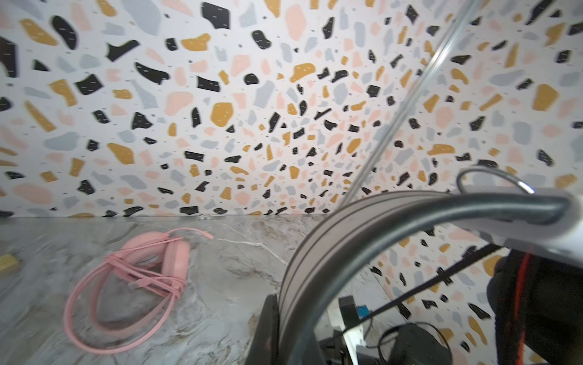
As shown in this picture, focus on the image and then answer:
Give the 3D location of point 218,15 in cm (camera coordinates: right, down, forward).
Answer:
(-14.0, -33.3, 41.3)

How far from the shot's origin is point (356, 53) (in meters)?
0.58

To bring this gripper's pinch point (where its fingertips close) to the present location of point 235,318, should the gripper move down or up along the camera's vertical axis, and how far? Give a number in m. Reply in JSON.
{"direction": "down", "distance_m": 0.235}

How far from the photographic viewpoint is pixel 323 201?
3.077ft

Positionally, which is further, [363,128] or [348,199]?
[348,199]

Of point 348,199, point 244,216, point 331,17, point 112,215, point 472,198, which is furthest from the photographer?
point 348,199

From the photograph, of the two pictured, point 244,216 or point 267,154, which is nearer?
point 267,154

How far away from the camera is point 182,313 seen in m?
0.46

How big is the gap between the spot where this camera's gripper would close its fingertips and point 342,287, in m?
0.04

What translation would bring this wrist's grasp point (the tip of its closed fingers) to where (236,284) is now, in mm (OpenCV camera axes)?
(-137, 184, 461)

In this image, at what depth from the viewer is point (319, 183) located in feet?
2.79

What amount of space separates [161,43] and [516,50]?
34.55 inches

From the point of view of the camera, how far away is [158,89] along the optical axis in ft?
1.47

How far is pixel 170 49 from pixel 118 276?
1.547 feet

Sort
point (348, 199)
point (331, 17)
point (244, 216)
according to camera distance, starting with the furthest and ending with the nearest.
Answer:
point (348, 199), point (244, 216), point (331, 17)

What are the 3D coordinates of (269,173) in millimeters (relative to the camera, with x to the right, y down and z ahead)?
(-63, -61, 718)

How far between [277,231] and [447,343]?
643 mm

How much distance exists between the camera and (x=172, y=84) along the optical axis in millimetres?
451

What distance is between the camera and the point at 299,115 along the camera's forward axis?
24.63 inches

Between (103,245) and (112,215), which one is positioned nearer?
(103,245)

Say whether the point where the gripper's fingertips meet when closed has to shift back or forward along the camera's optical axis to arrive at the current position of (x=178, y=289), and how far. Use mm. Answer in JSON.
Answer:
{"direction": "forward", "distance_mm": 348}

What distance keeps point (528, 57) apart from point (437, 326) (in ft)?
2.51

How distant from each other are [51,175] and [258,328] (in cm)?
66.0

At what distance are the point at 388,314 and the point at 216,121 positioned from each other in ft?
2.54

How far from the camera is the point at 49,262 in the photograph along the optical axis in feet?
1.44

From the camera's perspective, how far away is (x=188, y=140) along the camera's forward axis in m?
0.54

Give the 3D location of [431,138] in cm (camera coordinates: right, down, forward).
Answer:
(49.7, -17.2, 70.3)
